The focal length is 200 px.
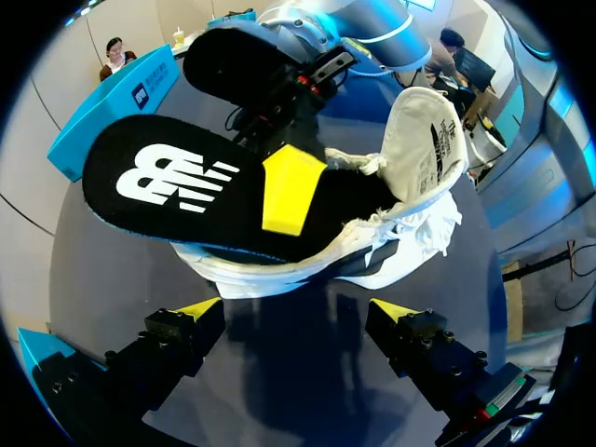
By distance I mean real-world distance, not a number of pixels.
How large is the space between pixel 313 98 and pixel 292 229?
0.09 meters

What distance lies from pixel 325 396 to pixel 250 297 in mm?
137

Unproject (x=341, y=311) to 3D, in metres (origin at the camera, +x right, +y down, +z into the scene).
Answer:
(0.046, 0.086, 0.186)

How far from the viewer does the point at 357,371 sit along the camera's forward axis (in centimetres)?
16.1

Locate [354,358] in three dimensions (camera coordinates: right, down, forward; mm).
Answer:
(60, 136, 166)

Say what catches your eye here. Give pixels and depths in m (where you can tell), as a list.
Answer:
- shoe [419, 158]
- insole [178, 182]: 0.069 m

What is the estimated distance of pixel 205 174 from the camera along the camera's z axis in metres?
0.08

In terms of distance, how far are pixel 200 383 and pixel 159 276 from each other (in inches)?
5.36

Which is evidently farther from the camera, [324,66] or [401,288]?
[401,288]

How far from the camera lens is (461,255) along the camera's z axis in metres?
0.21

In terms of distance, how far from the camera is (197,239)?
0.08 m

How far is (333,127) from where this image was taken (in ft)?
0.94

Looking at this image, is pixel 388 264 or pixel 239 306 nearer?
pixel 388 264

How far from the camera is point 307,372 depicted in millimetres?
161

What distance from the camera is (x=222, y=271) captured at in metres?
0.11

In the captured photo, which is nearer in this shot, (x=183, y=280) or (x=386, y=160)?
(x=386, y=160)

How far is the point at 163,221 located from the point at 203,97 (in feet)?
1.38

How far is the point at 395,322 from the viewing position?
0.07 meters
